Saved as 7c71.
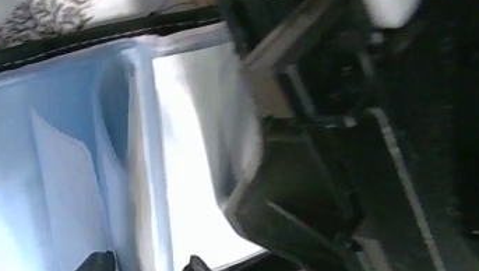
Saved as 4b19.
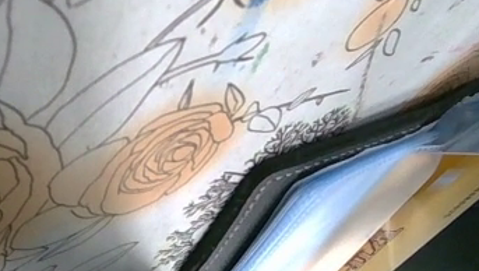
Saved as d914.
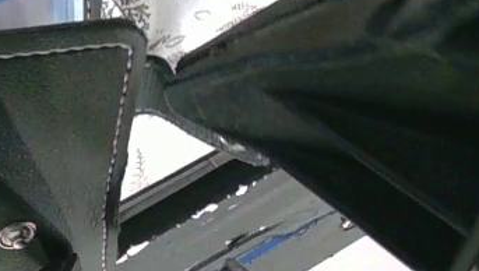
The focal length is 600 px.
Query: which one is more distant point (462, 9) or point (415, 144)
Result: Point (415, 144)
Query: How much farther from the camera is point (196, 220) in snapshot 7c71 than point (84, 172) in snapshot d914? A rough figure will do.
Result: 8cm
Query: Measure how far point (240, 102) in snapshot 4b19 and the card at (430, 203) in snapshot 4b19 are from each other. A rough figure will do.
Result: 12cm
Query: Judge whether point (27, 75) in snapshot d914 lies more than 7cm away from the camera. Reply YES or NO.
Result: YES
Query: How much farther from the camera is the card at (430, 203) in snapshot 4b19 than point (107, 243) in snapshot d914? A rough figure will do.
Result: 5cm
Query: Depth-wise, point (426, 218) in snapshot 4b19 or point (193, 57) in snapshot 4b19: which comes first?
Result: Point (193, 57) in snapshot 4b19
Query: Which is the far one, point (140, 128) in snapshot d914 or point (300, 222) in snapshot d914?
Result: Point (300, 222) in snapshot d914
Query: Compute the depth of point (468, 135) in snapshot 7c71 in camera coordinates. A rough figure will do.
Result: 10cm
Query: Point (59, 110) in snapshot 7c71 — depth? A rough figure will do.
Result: 16cm
